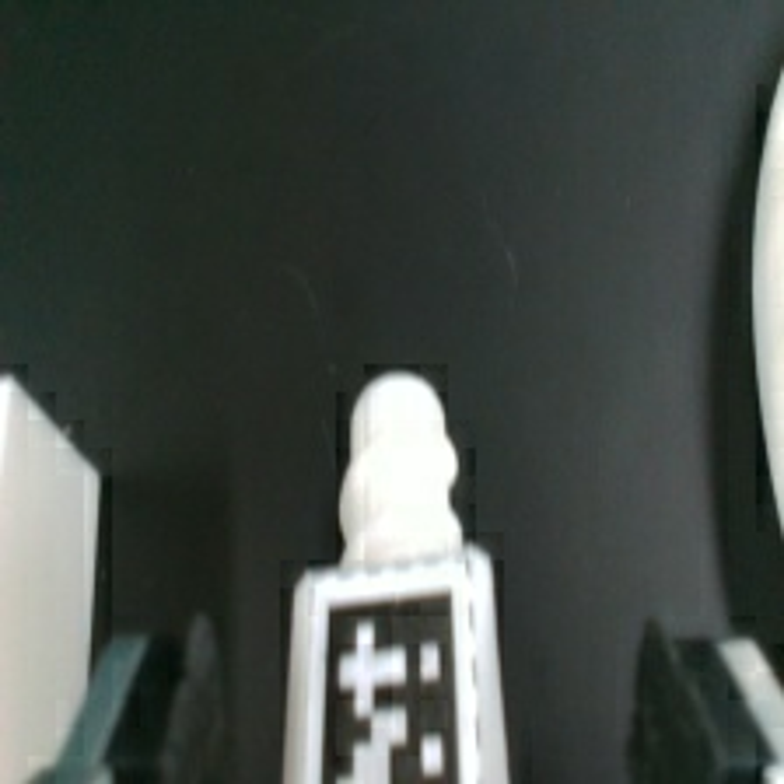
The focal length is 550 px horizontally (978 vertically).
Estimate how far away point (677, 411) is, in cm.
12.2
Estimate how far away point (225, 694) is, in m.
0.12
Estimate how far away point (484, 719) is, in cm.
7.9
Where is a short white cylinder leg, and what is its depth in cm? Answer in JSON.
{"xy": [400, 526], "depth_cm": 9.4}
